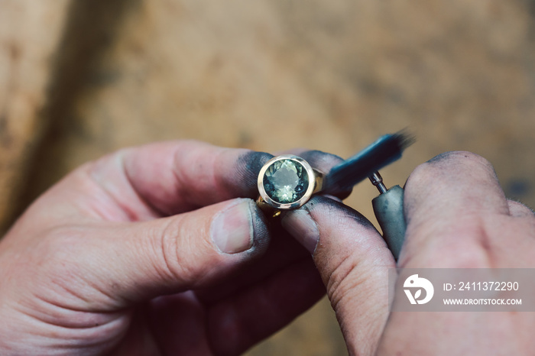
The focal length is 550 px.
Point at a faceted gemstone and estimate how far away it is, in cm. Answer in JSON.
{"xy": [286, 181], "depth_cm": 17.7}
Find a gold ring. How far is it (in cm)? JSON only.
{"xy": [286, 183], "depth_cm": 17.7}
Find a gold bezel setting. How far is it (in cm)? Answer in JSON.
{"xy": [307, 192], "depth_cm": 17.7}
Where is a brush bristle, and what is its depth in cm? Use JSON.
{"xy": [368, 161], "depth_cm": 17.4}
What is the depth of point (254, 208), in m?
0.186
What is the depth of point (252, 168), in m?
0.196
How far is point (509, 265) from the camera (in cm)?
14.6
